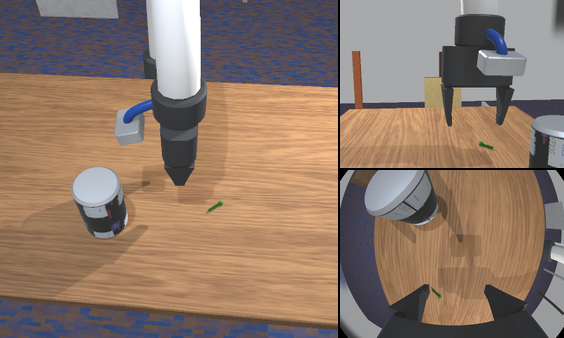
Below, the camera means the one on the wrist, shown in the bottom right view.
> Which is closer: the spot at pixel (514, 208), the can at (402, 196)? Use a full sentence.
In the comparison between the spot at pixel (514, 208) and the can at (402, 196), the closer to the camera is the can at (402, 196).
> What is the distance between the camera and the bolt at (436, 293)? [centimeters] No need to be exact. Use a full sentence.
The bolt at (436, 293) lies at roughly 18 cm from the camera.
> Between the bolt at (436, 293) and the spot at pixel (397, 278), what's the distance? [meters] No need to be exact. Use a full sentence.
The spot at pixel (397, 278) lies at a distance from the bolt at (436, 293) of about 0.11 m.
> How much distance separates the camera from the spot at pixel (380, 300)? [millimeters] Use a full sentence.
Along the camera's viewing axis, the spot at pixel (380, 300) is 1357 mm out.
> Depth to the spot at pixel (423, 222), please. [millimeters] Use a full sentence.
The range from the camera to the spot at pixel (423, 222) is 134 mm.
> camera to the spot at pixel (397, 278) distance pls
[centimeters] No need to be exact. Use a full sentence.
The camera sees the spot at pixel (397, 278) at a depth of 18 cm.
